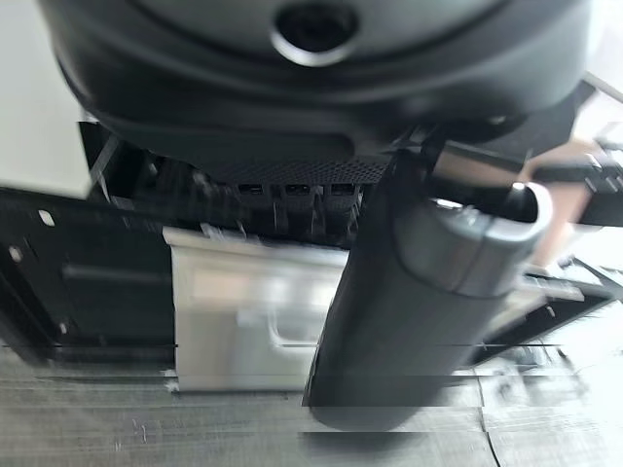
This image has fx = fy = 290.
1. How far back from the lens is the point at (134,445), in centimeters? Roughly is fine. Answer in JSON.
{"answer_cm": 54}
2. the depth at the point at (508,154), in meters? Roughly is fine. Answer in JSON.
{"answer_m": 0.06}
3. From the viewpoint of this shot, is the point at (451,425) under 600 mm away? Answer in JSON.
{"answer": false}
